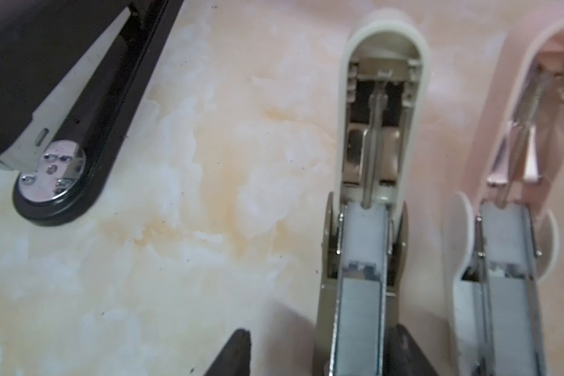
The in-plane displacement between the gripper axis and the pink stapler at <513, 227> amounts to 0.065 m to the right and 0.026 m up.
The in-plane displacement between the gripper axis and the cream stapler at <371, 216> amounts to 0.019 m to the right and 0.027 m up.
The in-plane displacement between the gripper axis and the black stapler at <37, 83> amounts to 0.103 m to the left and 0.062 m up.
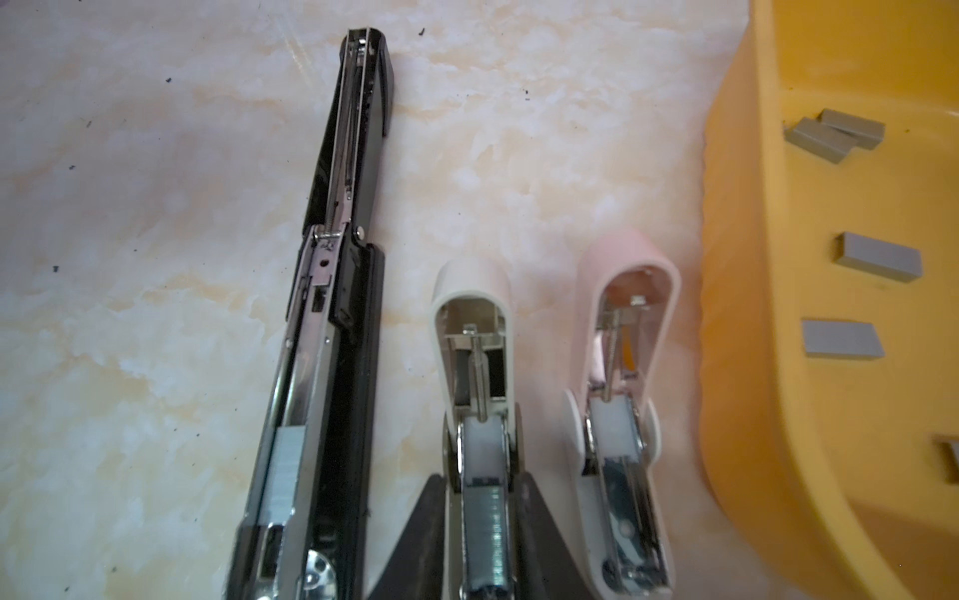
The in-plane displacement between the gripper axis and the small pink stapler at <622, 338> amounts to 0.043 m to the right and 0.035 m up.
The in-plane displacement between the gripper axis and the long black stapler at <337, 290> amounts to 0.054 m to the left and 0.030 m up.
